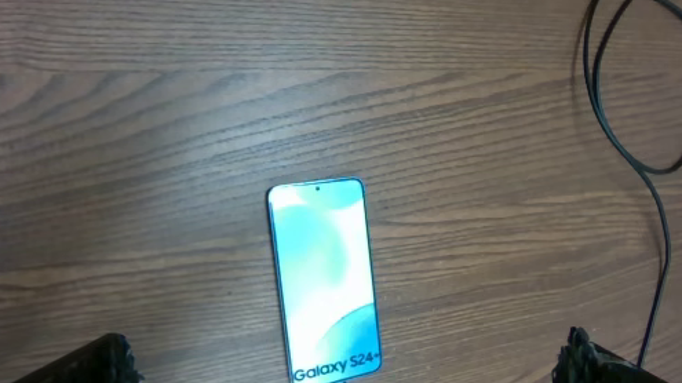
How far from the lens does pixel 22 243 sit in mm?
283

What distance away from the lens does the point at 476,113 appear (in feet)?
1.298

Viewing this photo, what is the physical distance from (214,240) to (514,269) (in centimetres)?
27.1

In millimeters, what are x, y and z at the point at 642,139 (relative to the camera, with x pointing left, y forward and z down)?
(-323, 468, -55)

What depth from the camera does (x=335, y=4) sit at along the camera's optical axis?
352 millimetres

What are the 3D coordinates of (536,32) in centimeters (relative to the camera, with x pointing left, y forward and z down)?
(-18.5, 41.8, -15.0)

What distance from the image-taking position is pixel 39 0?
0.939 feet

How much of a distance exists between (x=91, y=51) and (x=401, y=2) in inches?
9.23

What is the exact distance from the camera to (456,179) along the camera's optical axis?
0.389m

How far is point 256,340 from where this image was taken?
0.332 meters

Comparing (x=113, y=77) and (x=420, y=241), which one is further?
(x=420, y=241)

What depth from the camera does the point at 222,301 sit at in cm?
32.4

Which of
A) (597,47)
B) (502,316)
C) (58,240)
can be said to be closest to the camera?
(58,240)

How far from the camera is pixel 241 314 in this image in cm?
32.8

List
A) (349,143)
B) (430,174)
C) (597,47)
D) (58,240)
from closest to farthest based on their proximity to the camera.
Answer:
(58,240)
(349,143)
(430,174)
(597,47)

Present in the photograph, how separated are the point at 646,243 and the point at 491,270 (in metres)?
0.207

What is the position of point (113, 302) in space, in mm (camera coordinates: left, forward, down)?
(152, 300, 74)

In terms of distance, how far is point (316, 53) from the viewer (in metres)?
0.347

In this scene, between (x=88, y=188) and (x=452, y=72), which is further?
(x=452, y=72)

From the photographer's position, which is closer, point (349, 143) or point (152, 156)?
point (152, 156)

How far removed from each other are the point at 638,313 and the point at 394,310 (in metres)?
0.296

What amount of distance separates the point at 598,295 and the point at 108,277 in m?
0.449

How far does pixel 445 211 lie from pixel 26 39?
324mm
